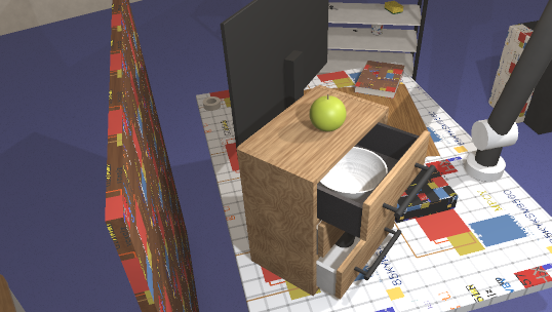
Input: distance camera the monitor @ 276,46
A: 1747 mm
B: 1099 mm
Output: B
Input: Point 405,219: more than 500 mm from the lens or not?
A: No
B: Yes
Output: B
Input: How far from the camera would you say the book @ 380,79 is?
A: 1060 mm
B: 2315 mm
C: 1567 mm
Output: C
